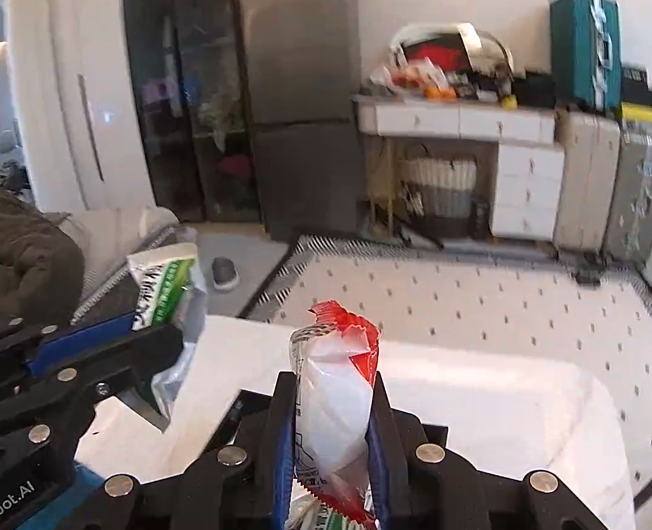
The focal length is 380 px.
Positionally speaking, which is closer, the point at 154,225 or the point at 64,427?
the point at 64,427

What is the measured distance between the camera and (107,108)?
1.858 metres

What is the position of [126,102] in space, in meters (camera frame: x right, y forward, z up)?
(-1.155, 1.823, 0.966)

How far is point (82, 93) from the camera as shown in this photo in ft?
5.974

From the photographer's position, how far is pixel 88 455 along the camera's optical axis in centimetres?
30.5

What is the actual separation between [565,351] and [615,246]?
2.614ft

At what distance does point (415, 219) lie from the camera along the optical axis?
6.157 ft

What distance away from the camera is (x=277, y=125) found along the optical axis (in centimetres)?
161.9

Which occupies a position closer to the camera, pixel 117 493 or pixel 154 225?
pixel 117 493

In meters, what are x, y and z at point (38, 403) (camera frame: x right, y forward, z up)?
(-0.101, 0.096, -0.046)

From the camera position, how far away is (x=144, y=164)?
201.1cm

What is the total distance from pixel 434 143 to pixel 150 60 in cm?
159.4

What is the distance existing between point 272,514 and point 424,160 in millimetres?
1783

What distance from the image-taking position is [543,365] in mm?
374

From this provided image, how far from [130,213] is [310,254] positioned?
886 millimetres

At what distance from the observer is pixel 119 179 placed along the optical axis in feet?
6.879

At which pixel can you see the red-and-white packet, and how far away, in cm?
[338,395], 9.7 cm

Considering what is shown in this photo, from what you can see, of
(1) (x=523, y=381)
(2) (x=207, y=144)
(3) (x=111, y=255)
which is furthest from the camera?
(2) (x=207, y=144)
